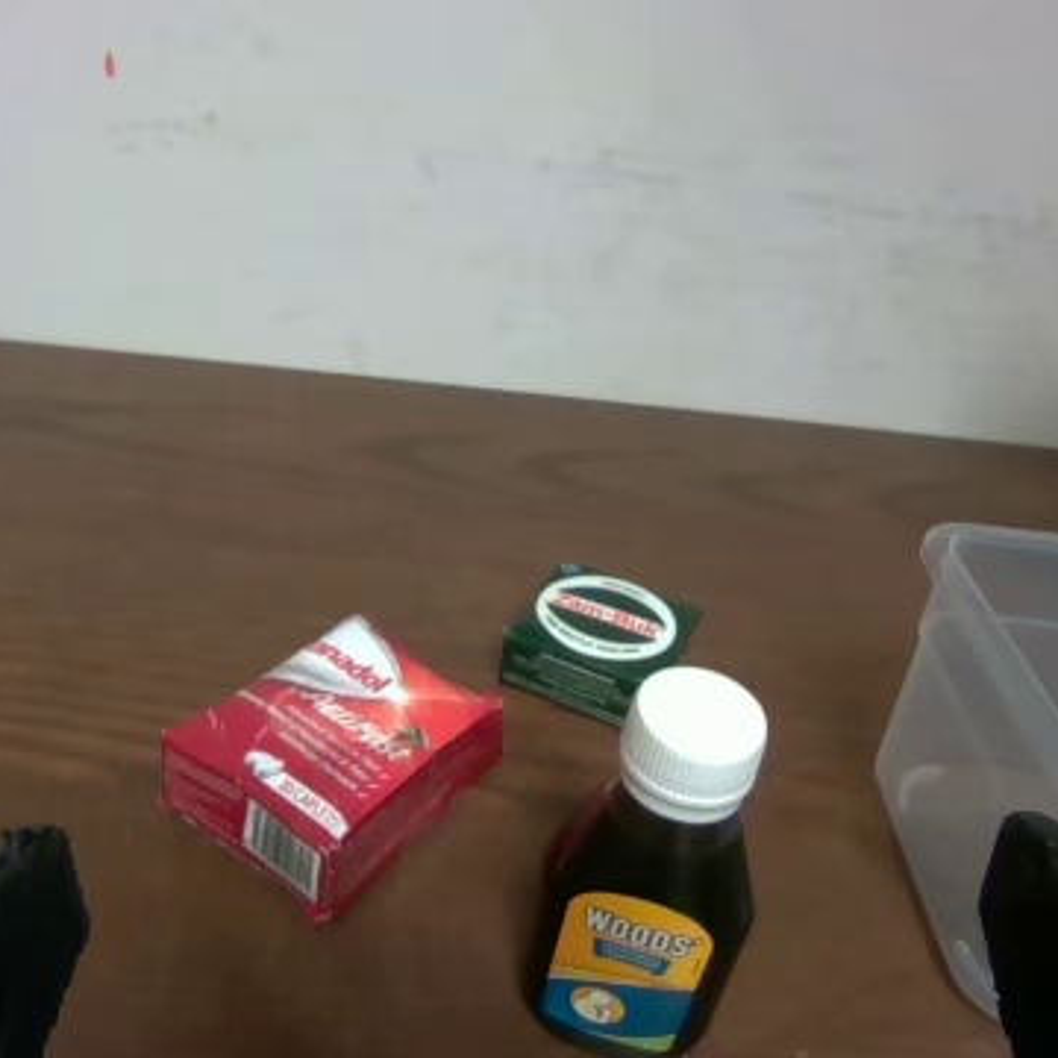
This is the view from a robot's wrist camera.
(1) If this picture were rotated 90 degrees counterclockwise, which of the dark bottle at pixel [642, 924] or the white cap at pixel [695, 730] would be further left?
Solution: The white cap.
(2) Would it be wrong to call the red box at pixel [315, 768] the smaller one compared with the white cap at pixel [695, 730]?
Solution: Yes.
